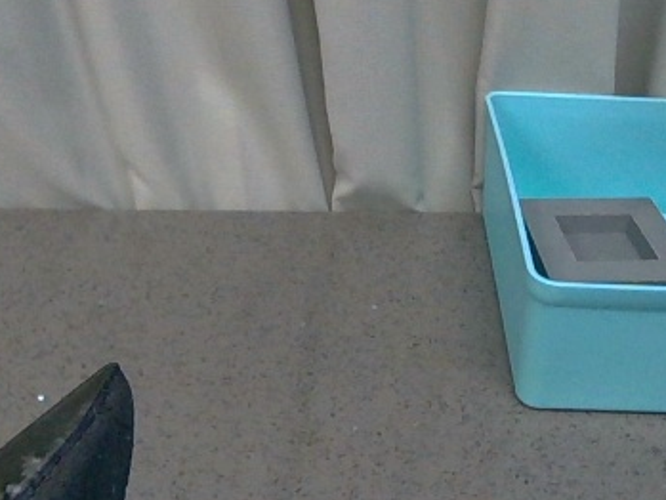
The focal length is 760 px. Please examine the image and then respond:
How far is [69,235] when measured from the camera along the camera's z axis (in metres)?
0.606

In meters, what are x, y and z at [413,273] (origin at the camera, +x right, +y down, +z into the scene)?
(0.060, 0.017, 0.562)

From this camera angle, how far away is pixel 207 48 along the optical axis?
56.5cm

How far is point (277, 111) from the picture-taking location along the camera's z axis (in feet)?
1.898

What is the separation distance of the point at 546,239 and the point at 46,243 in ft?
1.235

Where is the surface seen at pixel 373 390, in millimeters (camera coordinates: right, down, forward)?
(25, 85, 463)

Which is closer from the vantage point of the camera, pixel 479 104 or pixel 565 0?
pixel 565 0

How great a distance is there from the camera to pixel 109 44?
0.557 meters

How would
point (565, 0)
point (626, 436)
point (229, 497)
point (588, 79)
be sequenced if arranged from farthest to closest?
point (588, 79)
point (565, 0)
point (626, 436)
point (229, 497)

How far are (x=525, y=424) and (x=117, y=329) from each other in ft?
0.884

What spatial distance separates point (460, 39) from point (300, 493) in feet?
1.142

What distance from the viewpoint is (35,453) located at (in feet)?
0.263

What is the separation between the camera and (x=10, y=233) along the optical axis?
605mm

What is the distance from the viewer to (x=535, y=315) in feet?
1.314

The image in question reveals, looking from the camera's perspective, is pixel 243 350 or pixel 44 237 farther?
pixel 44 237

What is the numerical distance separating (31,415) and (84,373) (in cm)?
4.1

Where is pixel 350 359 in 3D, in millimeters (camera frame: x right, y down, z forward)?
(11, 70, 486)

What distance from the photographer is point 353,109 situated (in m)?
0.559

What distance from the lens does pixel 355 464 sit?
0.418 m

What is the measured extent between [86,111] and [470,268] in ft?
1.043

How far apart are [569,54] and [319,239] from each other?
0.235m

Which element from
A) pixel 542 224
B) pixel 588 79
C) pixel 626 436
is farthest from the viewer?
pixel 588 79
